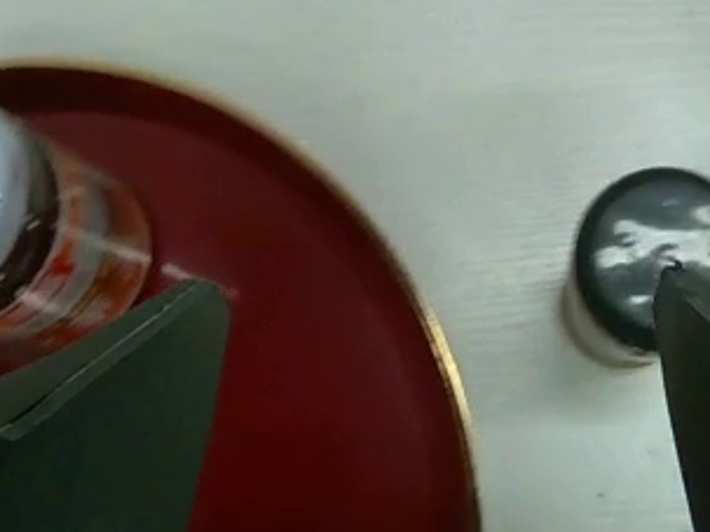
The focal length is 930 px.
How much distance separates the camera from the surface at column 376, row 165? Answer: 31.7 cm
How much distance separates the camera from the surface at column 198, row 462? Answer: 14.2 cm
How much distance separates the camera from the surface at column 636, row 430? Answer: 28.9 cm
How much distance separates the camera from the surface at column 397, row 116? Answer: 31.9 cm
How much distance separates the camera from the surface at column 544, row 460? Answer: 29.2 cm
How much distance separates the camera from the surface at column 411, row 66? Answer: 32.1 cm
